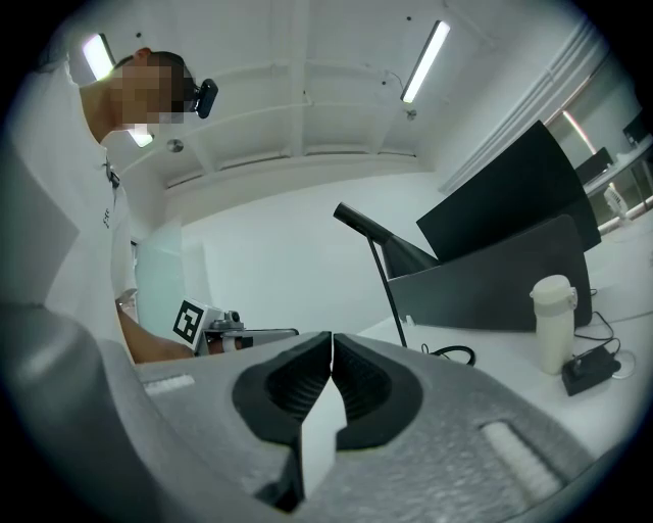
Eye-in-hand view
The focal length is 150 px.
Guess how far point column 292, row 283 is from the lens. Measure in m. The camera is 1.619 meters from point column 292, row 283.
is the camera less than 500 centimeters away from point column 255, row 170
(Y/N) Y.
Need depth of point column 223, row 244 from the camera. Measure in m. It's roughly 1.631 meters from the lens.
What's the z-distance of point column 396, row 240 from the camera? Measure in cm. Approximately 35.6 centimeters.
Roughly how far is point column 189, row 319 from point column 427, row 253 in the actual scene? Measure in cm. roughly 48.4 centimeters
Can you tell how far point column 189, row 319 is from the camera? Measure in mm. The camera is 172 millimeters from point column 189, row 319.
